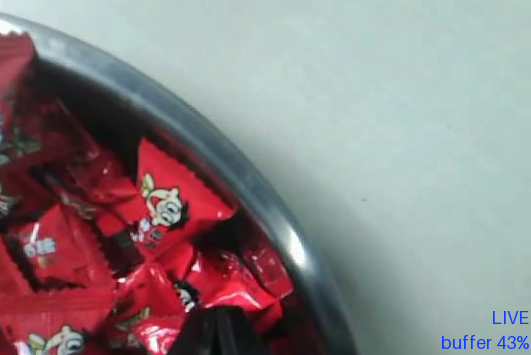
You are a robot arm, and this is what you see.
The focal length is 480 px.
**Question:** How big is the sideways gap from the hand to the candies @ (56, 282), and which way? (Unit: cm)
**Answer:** 4.6 left

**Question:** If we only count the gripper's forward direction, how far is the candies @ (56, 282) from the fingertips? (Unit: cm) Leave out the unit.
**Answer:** 2.1

